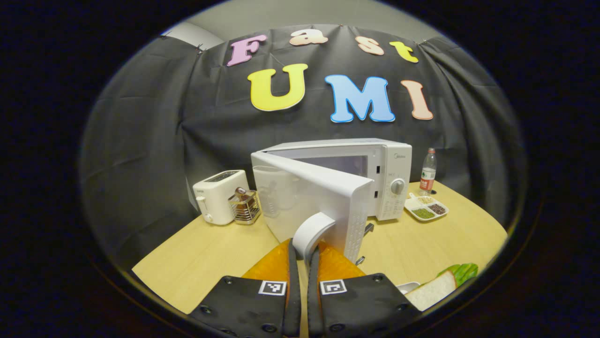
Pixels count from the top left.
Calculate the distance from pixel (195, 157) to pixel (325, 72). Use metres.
The distance is about 0.974 m.
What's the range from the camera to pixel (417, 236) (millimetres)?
Somewhere near 293 mm.
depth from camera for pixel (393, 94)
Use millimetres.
Close to 627 mm.
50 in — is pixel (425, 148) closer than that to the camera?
yes
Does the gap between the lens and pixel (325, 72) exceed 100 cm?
no
